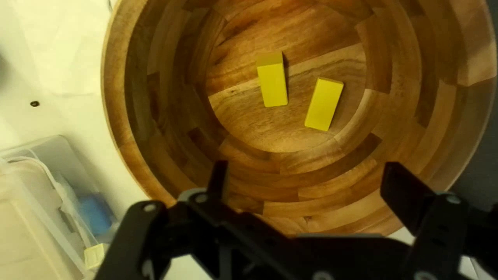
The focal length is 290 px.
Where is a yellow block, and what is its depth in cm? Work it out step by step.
Location: (329, 86)
Opposite edges: (316, 128), (331, 79)
Size in pixels = √((331 - 316)² + (128 - 79)²) = 51 px
Actual size ≈ 6.1 cm
Distance from the camera = focal length × actual size / size in pixels = 290 × 6.1 / 51 = 34.7 cm
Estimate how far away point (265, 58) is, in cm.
32.1
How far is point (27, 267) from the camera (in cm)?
39.5
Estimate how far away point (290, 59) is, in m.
0.329
